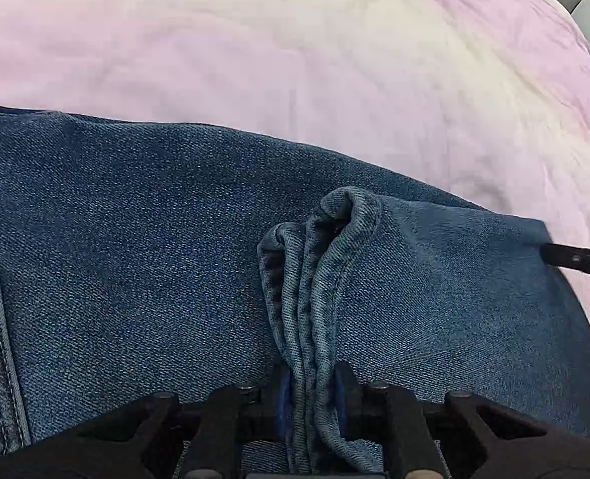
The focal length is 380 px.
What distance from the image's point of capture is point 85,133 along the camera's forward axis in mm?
156

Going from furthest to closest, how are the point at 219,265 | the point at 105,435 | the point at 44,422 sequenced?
the point at 219,265 → the point at 44,422 → the point at 105,435

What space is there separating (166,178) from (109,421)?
0.113 m

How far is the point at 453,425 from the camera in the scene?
8.3 cm

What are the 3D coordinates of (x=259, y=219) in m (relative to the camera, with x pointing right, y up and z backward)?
(-0.016, 0.010, -0.178)

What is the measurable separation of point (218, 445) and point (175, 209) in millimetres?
113

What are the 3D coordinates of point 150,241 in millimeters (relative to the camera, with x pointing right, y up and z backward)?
(-60, 0, -153)

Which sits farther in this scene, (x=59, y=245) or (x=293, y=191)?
(x=293, y=191)

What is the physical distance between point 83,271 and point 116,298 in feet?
0.059

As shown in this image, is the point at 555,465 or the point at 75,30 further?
the point at 75,30

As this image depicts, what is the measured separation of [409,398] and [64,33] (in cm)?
28.0

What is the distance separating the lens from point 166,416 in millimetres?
84

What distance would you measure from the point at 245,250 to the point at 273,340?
0.041 meters

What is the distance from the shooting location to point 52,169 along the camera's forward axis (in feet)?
0.474

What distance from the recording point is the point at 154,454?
71 mm

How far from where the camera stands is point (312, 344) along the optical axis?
149mm

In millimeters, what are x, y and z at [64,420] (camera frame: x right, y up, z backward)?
(-88, -64, -113)

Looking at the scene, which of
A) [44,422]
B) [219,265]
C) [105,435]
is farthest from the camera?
[219,265]

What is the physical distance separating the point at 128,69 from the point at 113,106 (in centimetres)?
3.4

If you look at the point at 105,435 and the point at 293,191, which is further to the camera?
the point at 293,191

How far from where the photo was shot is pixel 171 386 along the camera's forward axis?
13.6cm

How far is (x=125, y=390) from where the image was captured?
12.8cm

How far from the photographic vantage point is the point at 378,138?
27.5 cm
